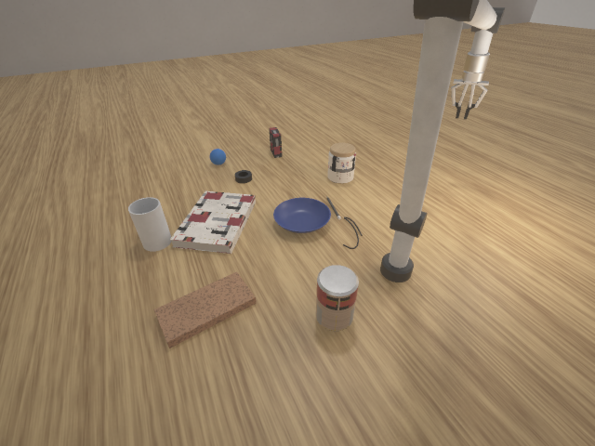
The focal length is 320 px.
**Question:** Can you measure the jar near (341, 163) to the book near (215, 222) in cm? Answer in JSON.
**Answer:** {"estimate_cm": 42.0}

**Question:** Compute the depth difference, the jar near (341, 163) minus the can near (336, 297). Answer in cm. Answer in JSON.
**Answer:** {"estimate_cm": 43.6}

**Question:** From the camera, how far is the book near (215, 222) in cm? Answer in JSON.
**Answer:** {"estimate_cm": 84.1}

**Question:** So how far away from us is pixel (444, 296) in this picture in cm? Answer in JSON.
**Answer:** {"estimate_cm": 67.4}

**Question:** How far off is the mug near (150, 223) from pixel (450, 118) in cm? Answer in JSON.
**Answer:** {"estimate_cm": 136.8}

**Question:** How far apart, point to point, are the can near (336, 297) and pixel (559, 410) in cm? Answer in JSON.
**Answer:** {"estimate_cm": 38.0}

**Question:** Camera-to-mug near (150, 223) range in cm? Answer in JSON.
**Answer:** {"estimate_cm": 74.6}

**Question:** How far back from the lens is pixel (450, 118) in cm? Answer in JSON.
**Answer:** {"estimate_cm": 148.2}

